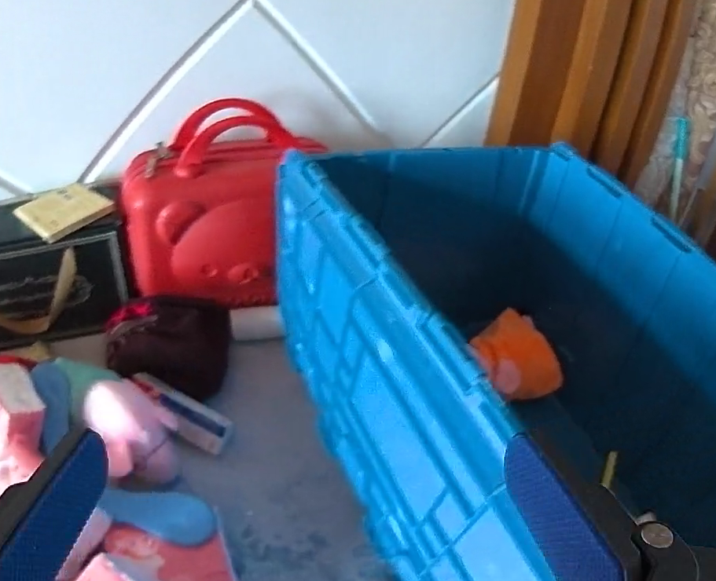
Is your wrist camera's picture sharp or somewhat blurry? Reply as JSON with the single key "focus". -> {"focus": "somewhat blurry"}
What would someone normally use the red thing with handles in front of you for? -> It is a case for carrying and storing personal belongings.
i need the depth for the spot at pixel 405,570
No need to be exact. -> 337 millimeters
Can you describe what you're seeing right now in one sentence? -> A large open blue plastic crate with an orange item inside stands beside a red case with a bear face, a black box, a dark pouch and some soft pastel-coloured things, in front of a white wall.
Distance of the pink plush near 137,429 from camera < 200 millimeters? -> no
